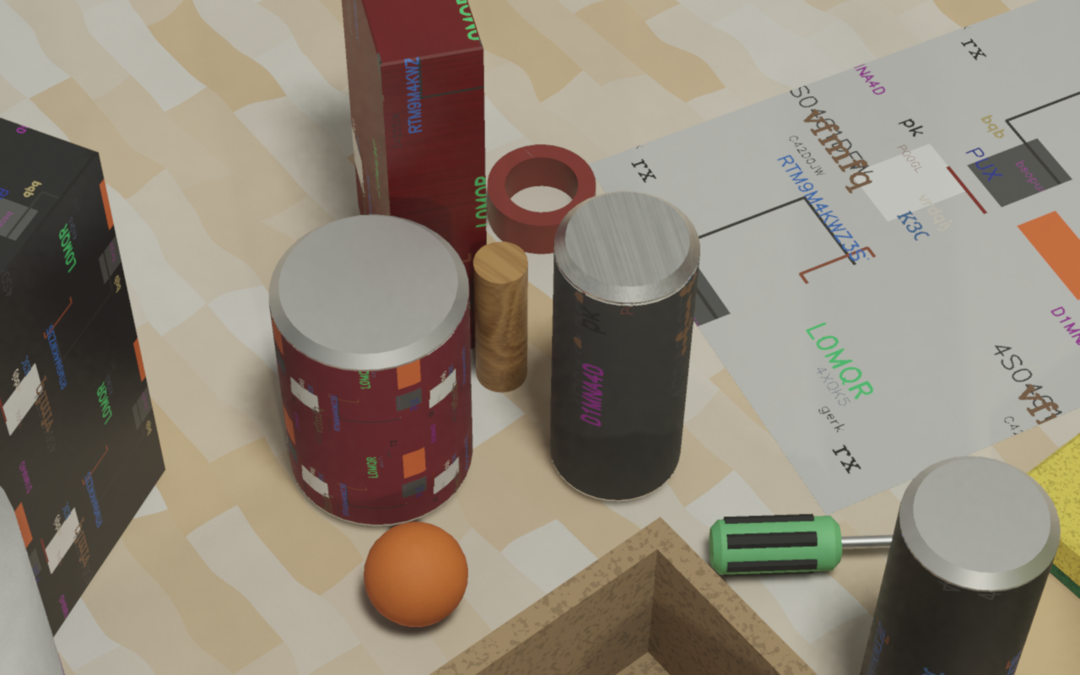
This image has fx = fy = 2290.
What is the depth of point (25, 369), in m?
0.78
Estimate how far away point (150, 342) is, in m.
0.96
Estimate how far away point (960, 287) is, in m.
0.98
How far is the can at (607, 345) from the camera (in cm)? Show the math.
True span ≈ 5.2 cm
Opposite edges: (552, 344), (690, 347)
Span in pixels = √((690 − 552)² + (347 − 344)²) = 138 px
Distance from the camera = focal length × true span ÷ span in pixels = 2290 × 5.2 ÷ 138 = 86.3 cm
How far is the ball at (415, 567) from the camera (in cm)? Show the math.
True span ≈ 3.9 cm
Opposite edges: (415, 521), (415, 626)
Span in pixels = 626 − 521 = 105 px
Distance from the camera = focal length × true span ÷ span in pixels = 2290 × 3.9 ÷ 105 = 85.1 cm
